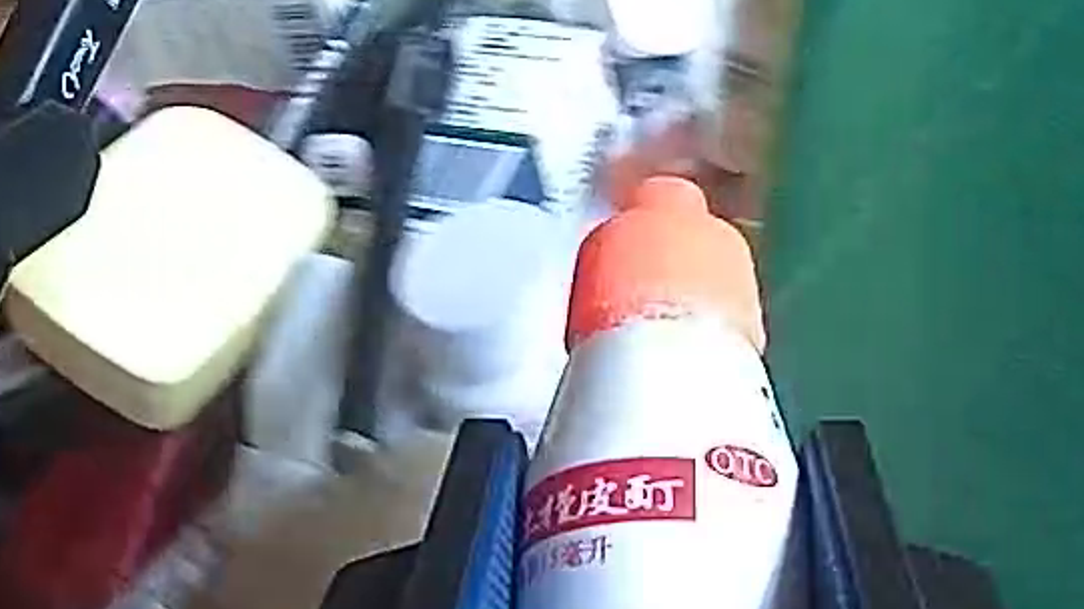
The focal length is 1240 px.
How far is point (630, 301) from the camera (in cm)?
12.7
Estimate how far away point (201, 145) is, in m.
0.239
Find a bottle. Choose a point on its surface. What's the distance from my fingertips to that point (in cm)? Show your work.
Where the fingertips would meet: pixel (668, 479), depth ≈ 12.9 cm
Bottle: pixel (658, 577), depth ≈ 10.2 cm
Ahead = object depth - fingertip depth = 10.2 - 12.9 = -2.7 cm
Right of the fingertips ≈ -0.1 cm
Down from the fingertips ≈ 0.1 cm
Distance = √(ahead² + right² + down²) = √((-2.7)² + (-0.1)² + 0.1²) = 2.7 cm
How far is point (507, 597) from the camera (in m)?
0.106
